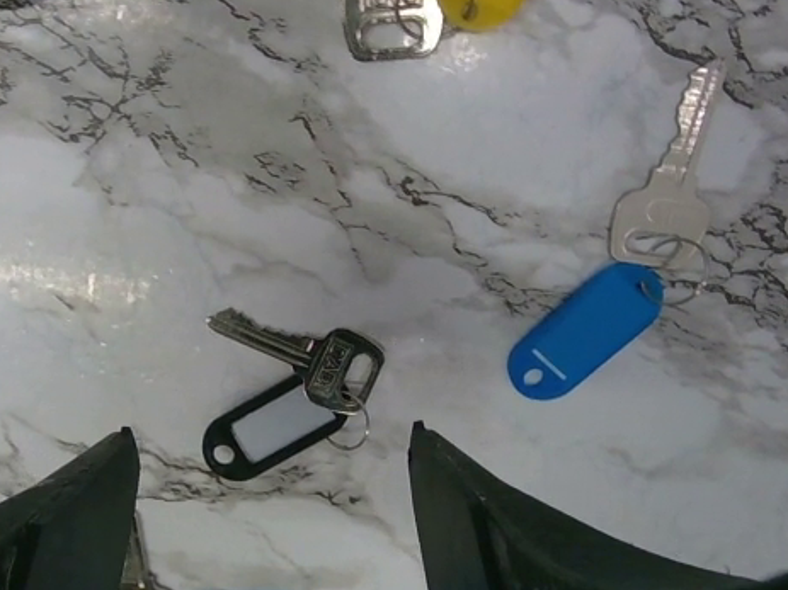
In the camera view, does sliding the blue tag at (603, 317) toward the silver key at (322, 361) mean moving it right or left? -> left
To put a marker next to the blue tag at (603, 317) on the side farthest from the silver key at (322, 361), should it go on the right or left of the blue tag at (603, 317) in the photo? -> right
